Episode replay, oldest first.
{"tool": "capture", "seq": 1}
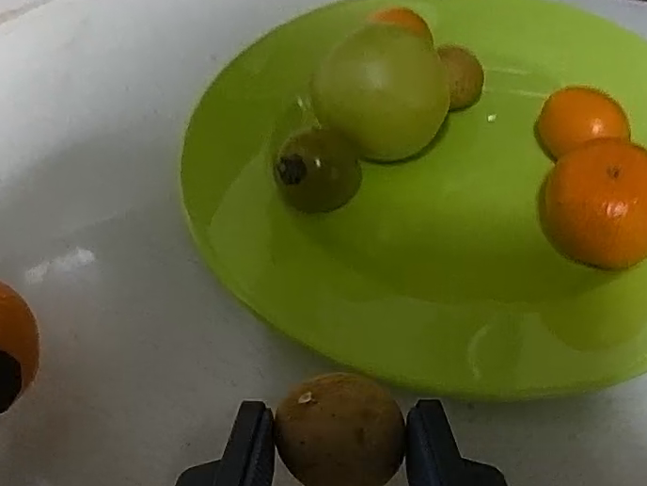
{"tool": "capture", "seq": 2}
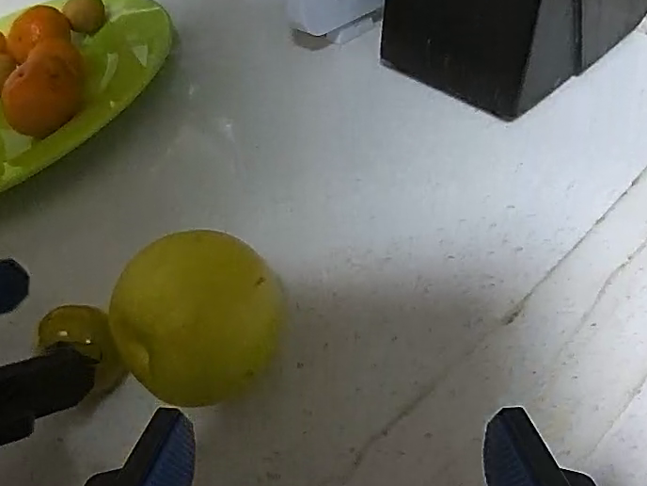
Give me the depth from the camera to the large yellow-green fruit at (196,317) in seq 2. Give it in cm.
14.3

